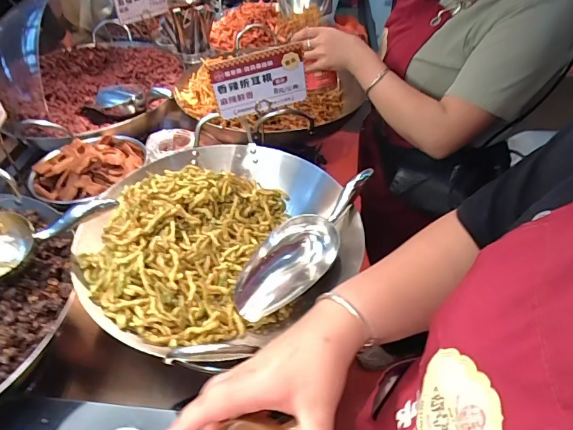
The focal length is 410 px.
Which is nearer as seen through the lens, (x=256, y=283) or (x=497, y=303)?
(x=497, y=303)

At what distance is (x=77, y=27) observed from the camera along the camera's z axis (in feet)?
5.257

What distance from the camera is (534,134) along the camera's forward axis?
937mm

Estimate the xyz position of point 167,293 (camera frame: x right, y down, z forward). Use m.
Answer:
(-0.146, 0.096, 0.496)

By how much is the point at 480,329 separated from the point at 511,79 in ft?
1.389

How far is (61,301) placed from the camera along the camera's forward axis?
47.6 cm

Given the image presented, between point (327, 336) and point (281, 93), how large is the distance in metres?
0.393

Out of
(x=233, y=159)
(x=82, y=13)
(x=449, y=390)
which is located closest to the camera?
(x=449, y=390)

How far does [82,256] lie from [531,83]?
0.619 metres

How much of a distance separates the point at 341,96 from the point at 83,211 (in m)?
0.511

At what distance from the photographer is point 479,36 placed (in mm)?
560

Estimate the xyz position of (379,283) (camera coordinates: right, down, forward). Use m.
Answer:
(0.079, 0.059, 0.358)

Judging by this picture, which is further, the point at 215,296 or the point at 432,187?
the point at 432,187

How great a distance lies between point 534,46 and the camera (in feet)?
1.698

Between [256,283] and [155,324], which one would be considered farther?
[256,283]

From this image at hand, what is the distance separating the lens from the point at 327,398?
0.995ft

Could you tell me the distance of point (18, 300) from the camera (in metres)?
0.454

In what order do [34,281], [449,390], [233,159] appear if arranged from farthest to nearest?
1. [233,159]
2. [34,281]
3. [449,390]

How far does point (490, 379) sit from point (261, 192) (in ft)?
1.523

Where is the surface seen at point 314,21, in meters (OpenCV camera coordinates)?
(0.043, -0.302, 0.644)

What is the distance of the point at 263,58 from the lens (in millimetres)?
558

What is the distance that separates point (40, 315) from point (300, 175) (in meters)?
0.397

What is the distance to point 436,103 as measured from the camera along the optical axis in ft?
1.969
